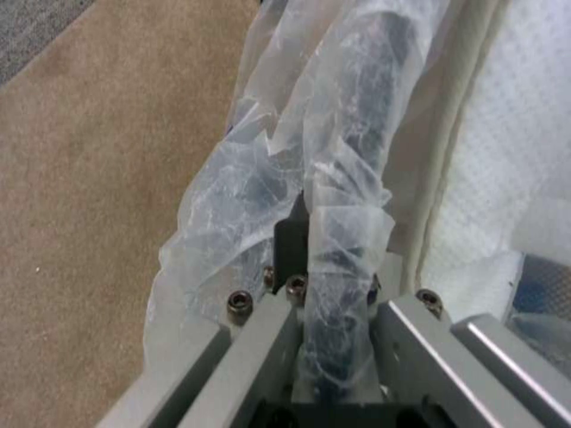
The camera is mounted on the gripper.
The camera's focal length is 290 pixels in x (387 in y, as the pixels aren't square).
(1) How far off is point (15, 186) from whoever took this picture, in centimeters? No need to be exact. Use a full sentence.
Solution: Along the camera's viewing axis, point (15, 186) is 39 centimeters out.
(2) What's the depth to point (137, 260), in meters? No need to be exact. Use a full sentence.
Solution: Seen from the camera, point (137, 260) lies at a depth of 0.38 meters.
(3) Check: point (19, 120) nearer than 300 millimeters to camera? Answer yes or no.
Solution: no
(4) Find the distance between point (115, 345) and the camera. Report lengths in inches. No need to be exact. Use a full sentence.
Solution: The distance between the lens and point (115, 345) is 14 inches.
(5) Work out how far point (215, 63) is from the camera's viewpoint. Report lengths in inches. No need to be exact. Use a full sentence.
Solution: Point (215, 63) sits 18 inches from the camera.
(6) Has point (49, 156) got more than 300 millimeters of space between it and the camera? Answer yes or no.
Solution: yes
